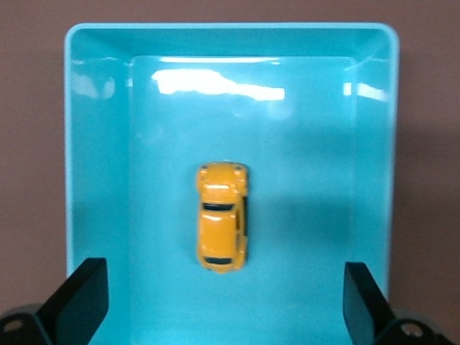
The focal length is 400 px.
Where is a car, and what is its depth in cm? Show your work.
Location: (222, 230)
Opposite edges: (222, 162), (222, 272)
Size in the image = 272 - 162 = 110 px
Real size ≈ 10.4 cm
Depth = focal length · real size / size in the image = 400 · 10.4 / 110 = 37.8 cm
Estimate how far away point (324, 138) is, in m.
0.384
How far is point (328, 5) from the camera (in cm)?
37.7
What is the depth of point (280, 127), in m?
0.387
